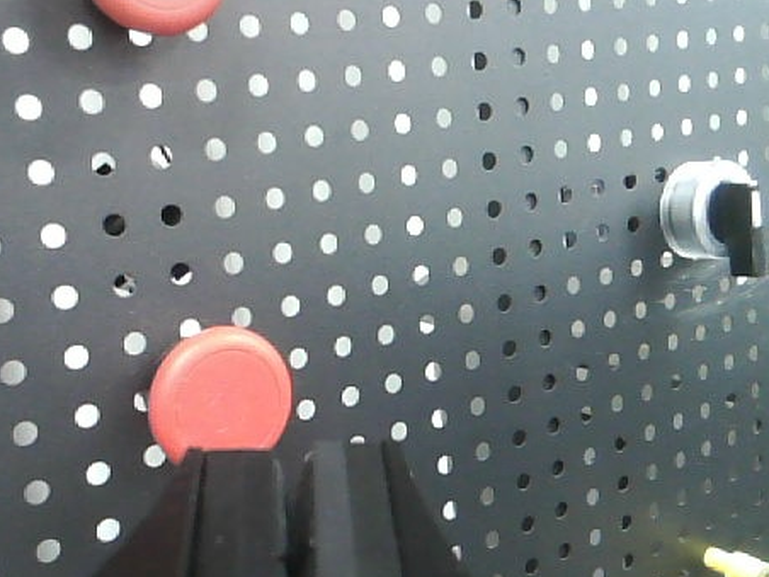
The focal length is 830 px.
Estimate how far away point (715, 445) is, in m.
0.348
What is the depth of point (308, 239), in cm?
24.9
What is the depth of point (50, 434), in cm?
21.7
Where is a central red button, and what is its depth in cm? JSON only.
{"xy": [220, 400], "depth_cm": 21.5}
